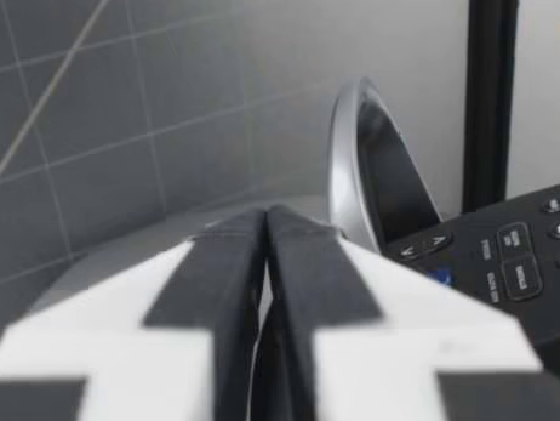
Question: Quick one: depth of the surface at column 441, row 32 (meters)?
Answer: About 0.432m.

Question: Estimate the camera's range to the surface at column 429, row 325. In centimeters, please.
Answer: About 6.9cm.

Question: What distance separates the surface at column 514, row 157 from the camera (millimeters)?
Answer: About 483mm.

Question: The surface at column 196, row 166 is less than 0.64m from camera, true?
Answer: Yes.

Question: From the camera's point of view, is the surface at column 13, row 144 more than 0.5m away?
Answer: No.

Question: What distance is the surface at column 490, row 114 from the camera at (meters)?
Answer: About 0.456m.

